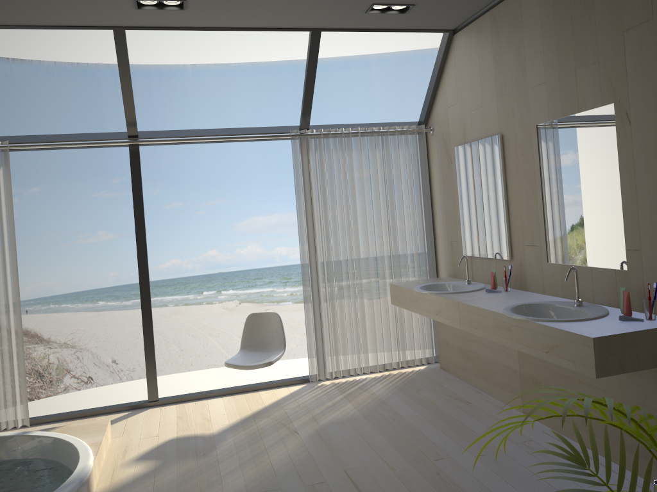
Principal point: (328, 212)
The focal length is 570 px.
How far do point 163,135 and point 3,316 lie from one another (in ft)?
5.76

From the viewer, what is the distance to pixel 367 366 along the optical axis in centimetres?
476

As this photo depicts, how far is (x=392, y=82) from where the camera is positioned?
14956mm

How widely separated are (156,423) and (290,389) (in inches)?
42.2

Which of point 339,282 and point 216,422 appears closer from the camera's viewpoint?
point 216,422

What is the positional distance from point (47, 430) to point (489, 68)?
3.85 meters

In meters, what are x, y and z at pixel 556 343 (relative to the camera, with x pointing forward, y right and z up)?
(2.67, 1.07, -0.62)

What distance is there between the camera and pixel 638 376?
272cm

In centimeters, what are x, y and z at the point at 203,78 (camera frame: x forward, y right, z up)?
(1468, -323, 346)

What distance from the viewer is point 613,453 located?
292 cm

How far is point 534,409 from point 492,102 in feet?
10.6

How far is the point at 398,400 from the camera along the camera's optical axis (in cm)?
414

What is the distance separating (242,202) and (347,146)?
10287mm

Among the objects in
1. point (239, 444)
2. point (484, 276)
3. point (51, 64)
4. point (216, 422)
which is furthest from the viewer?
point (51, 64)

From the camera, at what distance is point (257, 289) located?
14809 millimetres

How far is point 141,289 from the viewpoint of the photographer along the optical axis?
4.43m

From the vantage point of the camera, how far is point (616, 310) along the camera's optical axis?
2948mm

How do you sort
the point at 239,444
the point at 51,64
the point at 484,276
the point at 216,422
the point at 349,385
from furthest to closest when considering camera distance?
the point at 51,64
the point at 349,385
the point at 484,276
the point at 216,422
the point at 239,444

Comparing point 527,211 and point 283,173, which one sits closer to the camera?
point 527,211

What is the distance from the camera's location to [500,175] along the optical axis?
3932 millimetres

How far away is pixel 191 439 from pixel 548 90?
3136 mm

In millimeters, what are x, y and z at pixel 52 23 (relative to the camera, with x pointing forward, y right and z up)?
(3655, -1777, 1215)

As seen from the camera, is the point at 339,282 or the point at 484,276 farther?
the point at 339,282
